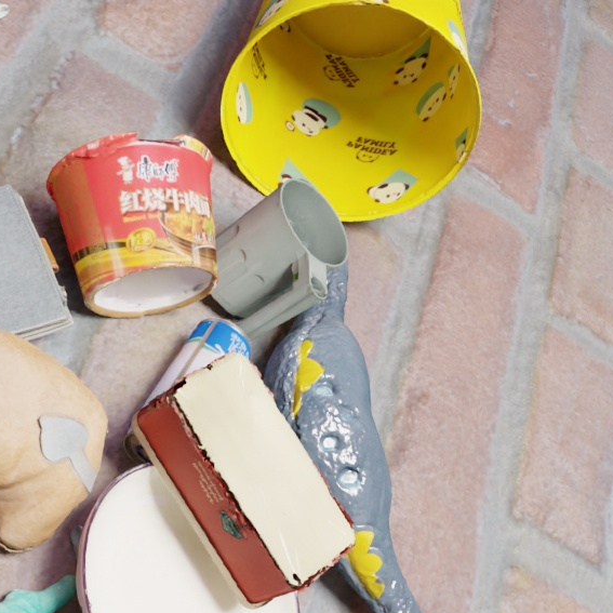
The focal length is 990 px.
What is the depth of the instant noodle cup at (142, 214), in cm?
79.9
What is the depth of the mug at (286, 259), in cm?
83.9
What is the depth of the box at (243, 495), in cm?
70.7
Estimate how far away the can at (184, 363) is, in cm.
78.9
